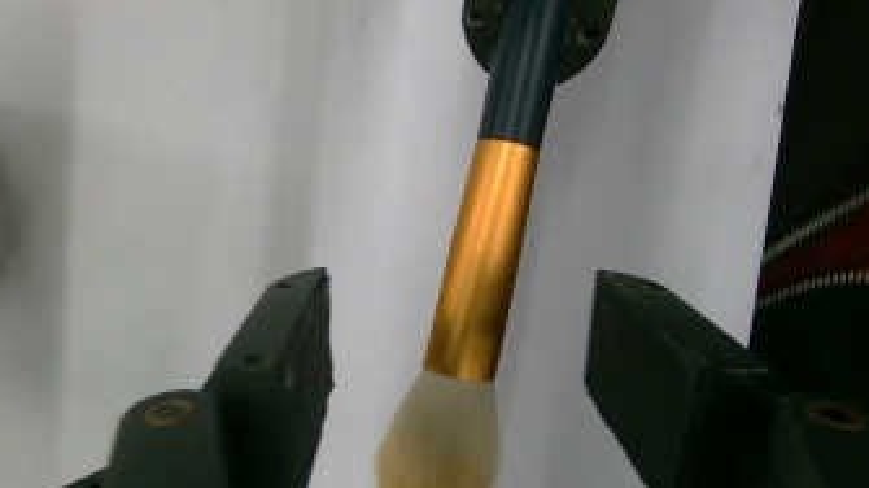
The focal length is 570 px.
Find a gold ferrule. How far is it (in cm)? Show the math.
Position in the image: (486, 245)
Endpoints: (457, 377), (507, 141)
Size in pixels = sqrt((507 - 457)^2 + (377 - 141)^2) = 241 px
Actual size: about 4.5 cm
Distance from the camera = focal length * actual size / size in pixels = 570 * 4.5 / 241 = 10.6 cm
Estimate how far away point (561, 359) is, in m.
0.209
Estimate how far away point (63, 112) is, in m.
0.190
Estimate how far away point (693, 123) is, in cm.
20.0
